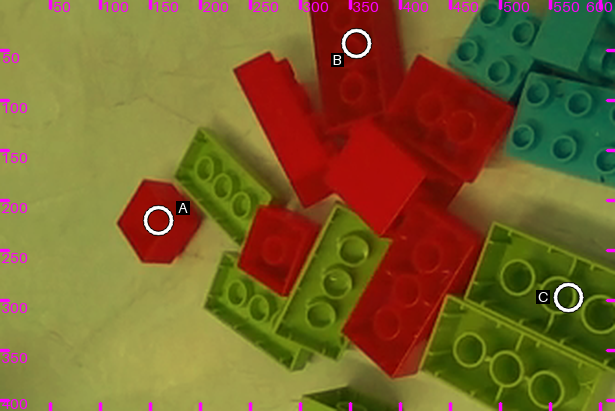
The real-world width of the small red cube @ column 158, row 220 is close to 3.8 centimeters.
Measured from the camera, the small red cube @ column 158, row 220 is 36.7 centimeters away.
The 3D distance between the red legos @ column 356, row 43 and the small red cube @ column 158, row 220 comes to 13.8 centimeters.
